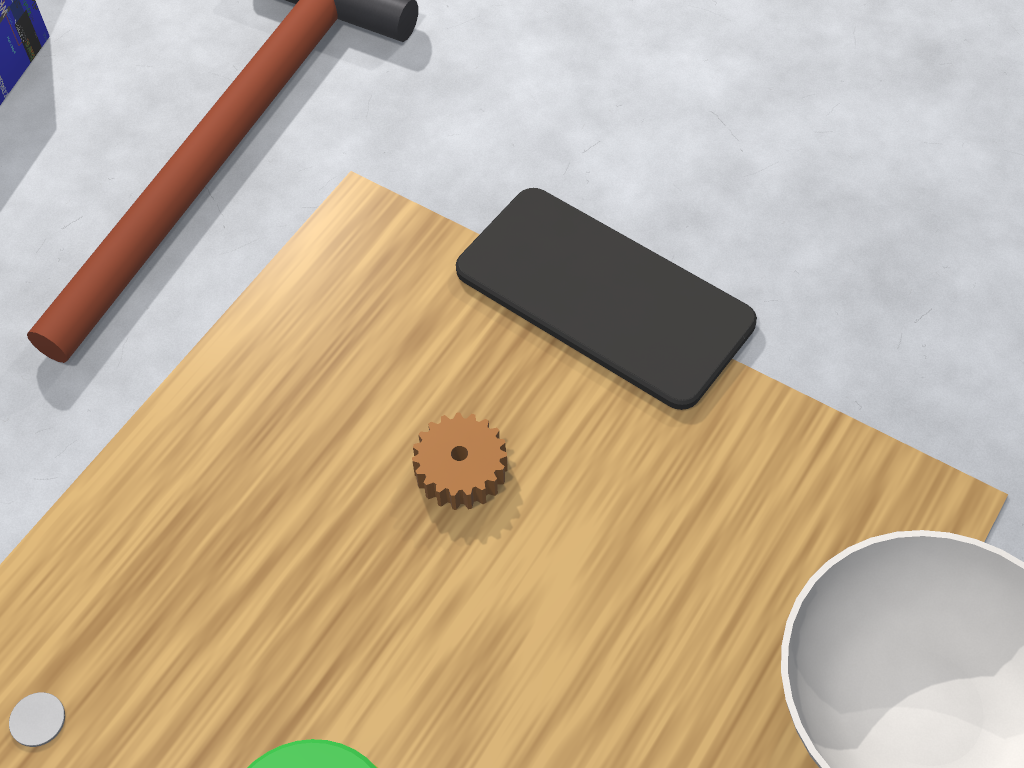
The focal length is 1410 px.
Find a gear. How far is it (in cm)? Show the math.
Pixel: (460, 461)
Edges: (413, 465), (506, 457)
Size in the image = sqrt((506 - 413)^2 + (465 - 457)^2) = 93 px
Real size ≈ 4.6 cm
Distance = focal length * real size / size in the image = 1410 * 4.6 / 93 = 69.7 cm
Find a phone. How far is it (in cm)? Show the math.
Pixel: (607, 297)
Edges: (489, 224), (725, 365)
Size in the image = sqrt((725 - 489)^2 + (365 - 224)^2) = 275 px
Real size ≈ 15.5 cm
Distance = focal length * real size / size in the image = 1410 * 15.5 / 275 = 79.5 cm
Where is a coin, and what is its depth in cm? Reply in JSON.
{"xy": [37, 719], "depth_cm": 64.9}
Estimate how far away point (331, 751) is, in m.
0.523
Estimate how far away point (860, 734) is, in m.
0.635
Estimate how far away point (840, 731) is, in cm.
63.3
